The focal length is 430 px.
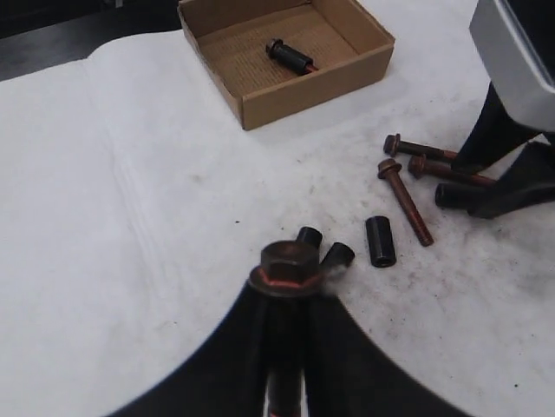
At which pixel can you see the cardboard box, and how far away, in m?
(304,87), 0.371 m

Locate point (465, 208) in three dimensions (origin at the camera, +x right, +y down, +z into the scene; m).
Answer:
(0.144, 0.015, 0.332)

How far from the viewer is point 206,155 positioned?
1.207ft

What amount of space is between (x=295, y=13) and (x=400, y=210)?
26.7 cm

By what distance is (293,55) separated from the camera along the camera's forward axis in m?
0.41

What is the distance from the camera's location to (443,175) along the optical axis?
0.35m

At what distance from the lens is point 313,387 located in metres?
0.10

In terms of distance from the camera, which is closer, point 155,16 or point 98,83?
point 98,83

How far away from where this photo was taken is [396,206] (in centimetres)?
33.9

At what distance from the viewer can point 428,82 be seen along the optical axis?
41.9 centimetres

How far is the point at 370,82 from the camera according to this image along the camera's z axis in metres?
0.41

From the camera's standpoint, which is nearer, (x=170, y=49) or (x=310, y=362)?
(x=310, y=362)

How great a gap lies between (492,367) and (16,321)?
12.17 inches

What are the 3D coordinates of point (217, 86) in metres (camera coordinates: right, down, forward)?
(-0.057, -0.097, 0.402)

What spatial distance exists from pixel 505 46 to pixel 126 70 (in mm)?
356

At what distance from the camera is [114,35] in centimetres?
46.1

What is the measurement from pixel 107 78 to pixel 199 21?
0.11 meters

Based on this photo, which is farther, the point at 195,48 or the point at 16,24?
the point at 16,24
